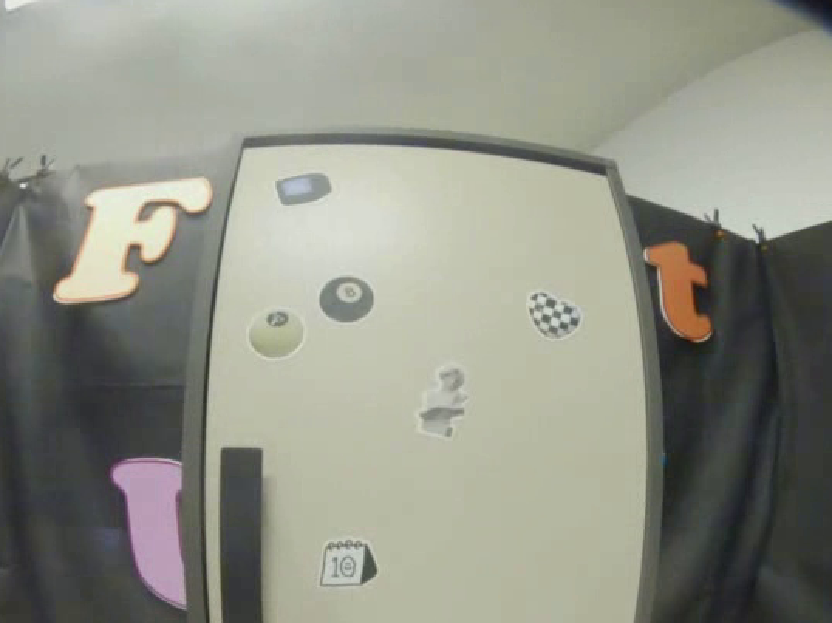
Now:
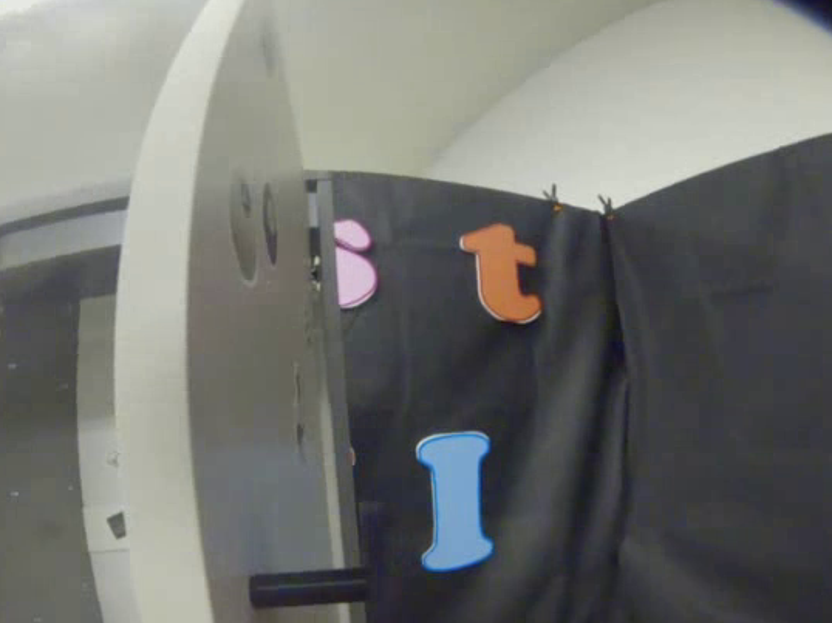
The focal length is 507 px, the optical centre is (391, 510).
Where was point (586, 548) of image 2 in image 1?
[731, 569]
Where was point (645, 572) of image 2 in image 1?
[781, 598]
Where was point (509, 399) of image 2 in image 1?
[681, 418]
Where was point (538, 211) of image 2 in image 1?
[704, 233]
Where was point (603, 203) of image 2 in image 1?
[757, 233]
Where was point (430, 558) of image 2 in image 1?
hidden
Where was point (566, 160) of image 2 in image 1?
[711, 183]
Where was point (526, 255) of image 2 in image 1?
[699, 276]
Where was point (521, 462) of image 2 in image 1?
[688, 483]
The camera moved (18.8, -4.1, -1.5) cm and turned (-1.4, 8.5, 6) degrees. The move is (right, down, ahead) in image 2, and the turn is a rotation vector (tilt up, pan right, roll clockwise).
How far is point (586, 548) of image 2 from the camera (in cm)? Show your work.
Match in image 1: (731, 569)
Lens distortion: too large to triangulate
Depth ≈ 106.0 cm
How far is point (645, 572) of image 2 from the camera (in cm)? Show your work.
Match in image 1: (781, 598)
Lens distortion: too large to triangulate
Depth ≈ 100.7 cm
